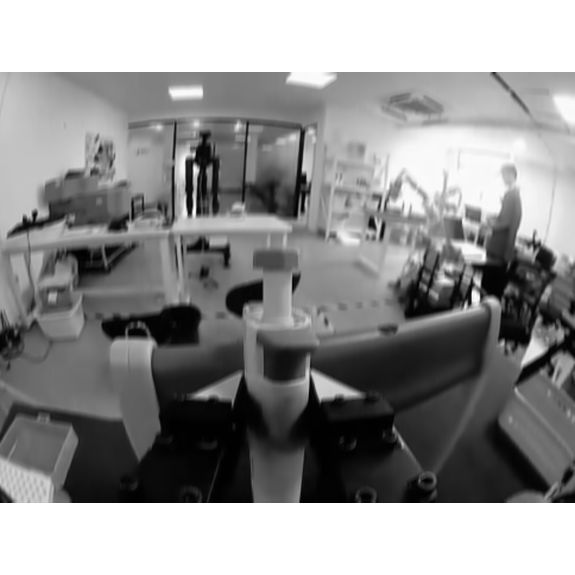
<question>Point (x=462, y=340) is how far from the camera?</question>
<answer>0.5 feet</answer>
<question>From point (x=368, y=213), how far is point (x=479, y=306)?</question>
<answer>10.4 feet</answer>
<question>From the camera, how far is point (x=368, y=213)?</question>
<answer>10.1 feet</answer>
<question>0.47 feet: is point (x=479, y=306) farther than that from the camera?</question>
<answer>Yes</answer>
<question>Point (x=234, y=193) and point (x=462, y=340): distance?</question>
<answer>18.9 feet</answer>
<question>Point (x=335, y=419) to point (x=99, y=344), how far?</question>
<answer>6.4 feet</answer>
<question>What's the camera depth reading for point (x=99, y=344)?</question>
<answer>4.6 feet</answer>
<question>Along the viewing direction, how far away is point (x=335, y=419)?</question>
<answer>0.2 feet</answer>
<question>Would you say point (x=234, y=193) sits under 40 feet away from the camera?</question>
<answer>Yes</answer>
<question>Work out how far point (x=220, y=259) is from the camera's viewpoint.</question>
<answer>10.3 feet</answer>
